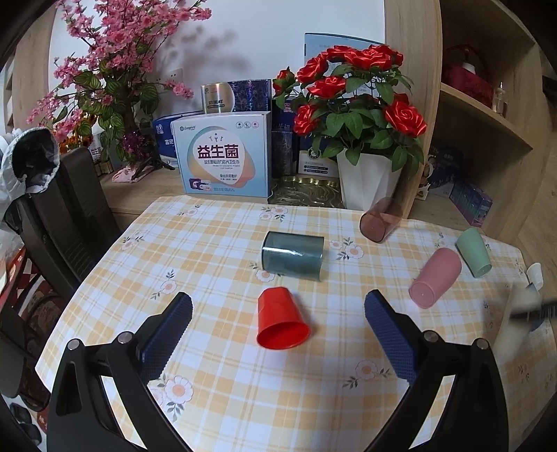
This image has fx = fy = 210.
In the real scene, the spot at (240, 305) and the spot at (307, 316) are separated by 3.9 inches, point to point.
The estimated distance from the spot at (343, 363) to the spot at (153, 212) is 21.2 inches.
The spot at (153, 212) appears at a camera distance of 19.5 inches.
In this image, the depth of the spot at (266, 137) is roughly 19.5 inches.
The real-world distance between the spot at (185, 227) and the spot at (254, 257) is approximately 7.3 inches.
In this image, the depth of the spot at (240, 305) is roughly 11.9 inches.
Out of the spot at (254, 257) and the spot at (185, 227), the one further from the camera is the spot at (185, 227).
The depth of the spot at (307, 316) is 11.4 inches.
